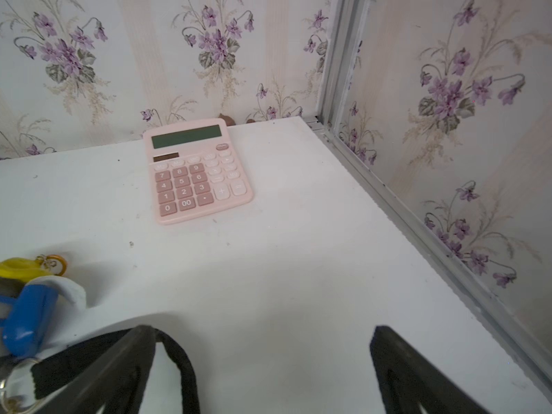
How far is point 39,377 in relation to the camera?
0.150m

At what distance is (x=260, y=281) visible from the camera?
22.2cm

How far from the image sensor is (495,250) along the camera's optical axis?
29.9 cm

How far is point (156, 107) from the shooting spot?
389 millimetres

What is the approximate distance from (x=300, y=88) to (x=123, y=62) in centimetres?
31.3

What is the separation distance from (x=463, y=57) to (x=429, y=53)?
0.150 ft

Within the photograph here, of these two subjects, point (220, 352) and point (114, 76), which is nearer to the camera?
point (220, 352)

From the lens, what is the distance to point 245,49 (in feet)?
1.288

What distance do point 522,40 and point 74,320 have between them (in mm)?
477

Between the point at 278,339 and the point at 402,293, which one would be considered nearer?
the point at 278,339

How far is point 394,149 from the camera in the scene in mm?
401

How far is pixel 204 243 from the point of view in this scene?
0.804 ft

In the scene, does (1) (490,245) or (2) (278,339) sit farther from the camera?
(1) (490,245)

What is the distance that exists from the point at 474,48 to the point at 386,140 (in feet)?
0.494

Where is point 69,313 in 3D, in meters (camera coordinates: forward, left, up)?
(0.186, 0.178, -0.085)

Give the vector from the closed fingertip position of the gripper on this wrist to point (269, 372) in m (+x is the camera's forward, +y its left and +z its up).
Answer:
(0.080, -0.002, -0.065)

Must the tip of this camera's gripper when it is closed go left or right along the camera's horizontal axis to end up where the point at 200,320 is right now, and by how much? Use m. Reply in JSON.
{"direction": "left", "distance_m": 0.058}

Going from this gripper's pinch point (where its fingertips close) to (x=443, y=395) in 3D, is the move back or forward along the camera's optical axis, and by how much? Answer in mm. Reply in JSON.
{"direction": "back", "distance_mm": 31}

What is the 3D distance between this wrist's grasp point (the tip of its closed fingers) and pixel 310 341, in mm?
115

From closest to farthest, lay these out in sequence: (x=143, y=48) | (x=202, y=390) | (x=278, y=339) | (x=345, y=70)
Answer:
(x=202, y=390) → (x=278, y=339) → (x=143, y=48) → (x=345, y=70)

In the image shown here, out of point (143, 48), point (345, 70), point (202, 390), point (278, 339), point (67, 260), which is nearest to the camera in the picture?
point (202, 390)

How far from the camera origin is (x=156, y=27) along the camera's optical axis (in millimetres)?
331

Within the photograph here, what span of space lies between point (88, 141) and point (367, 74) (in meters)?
0.497

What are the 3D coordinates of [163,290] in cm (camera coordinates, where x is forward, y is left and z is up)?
(20.8, 10.5, -7.2)

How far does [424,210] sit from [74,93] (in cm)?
56.3

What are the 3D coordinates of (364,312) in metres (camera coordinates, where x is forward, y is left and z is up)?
(0.212, -0.077, -0.086)

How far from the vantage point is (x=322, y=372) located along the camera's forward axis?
0.179 m
